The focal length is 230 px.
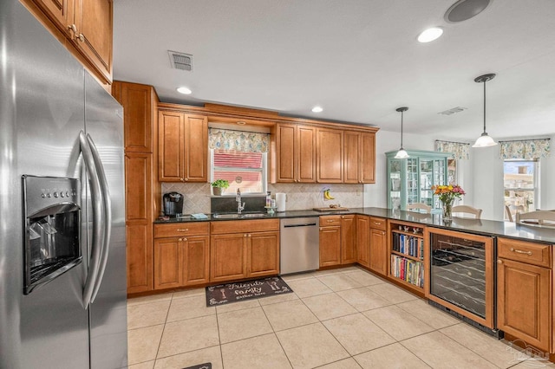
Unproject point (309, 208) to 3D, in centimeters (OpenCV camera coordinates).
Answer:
(59, 45, 436)

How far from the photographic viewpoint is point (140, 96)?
281 cm

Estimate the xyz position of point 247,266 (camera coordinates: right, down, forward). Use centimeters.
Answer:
(-42, 116, 328)

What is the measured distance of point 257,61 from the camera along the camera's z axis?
229 cm

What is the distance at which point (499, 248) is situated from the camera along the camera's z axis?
2.08m

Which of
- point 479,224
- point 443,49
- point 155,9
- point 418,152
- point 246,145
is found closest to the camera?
point 155,9

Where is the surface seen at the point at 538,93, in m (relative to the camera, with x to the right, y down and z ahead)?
(3.36, -1.18, 3.00)

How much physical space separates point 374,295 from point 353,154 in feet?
7.93

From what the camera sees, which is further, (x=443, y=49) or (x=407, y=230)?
(x=407, y=230)

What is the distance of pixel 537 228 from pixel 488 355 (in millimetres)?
1378

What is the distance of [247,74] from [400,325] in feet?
9.98

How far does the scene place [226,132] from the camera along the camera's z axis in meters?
3.85

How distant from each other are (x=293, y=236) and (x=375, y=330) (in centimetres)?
159

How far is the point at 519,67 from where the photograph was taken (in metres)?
2.35

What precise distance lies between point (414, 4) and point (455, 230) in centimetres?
211

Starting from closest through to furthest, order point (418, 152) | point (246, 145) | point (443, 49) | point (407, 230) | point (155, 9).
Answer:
point (155, 9) → point (443, 49) → point (407, 230) → point (246, 145) → point (418, 152)

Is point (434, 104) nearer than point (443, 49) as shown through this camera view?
No

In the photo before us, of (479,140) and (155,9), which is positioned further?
(479,140)

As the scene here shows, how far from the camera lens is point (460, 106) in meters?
3.51

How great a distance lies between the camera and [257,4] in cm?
157

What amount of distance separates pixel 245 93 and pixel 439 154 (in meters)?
4.50

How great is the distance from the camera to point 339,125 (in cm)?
418

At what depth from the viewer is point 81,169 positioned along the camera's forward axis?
82 centimetres
